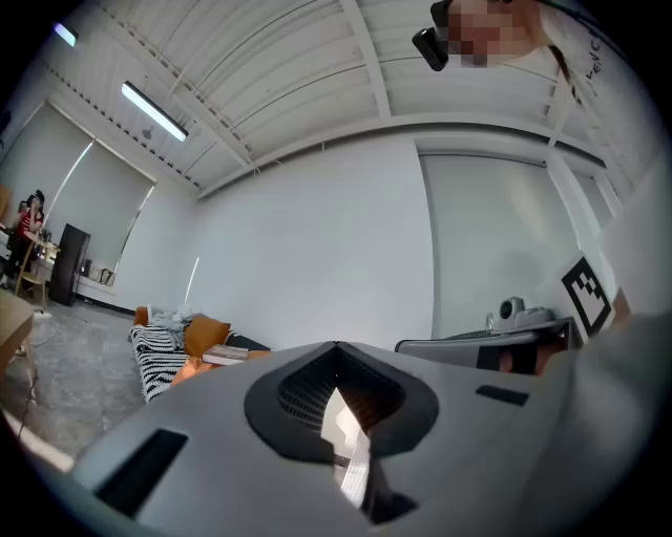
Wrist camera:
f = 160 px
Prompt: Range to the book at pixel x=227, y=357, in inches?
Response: about 19.0 inches

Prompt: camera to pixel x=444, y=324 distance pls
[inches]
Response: about 31.5 inches

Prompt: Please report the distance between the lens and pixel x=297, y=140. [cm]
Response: about 167.8 centimeters

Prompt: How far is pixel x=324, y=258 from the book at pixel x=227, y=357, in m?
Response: about 0.802 meters

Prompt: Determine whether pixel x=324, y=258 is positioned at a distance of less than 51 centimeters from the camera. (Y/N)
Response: N

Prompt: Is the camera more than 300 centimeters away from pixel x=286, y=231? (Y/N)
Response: N

